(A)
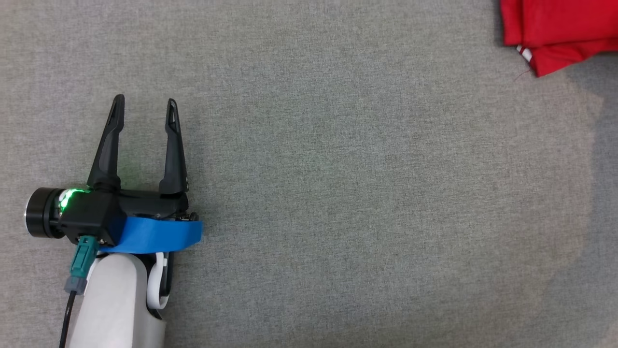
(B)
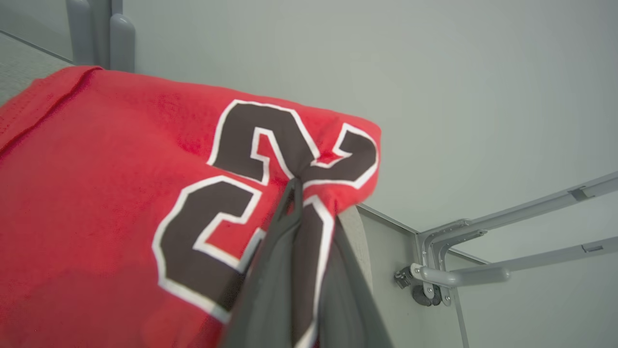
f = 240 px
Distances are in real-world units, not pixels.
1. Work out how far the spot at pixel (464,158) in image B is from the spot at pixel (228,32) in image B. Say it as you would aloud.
sixty-one centimetres
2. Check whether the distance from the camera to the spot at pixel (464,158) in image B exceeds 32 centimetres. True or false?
true
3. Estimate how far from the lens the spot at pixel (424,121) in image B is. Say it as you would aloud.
fifty-two centimetres
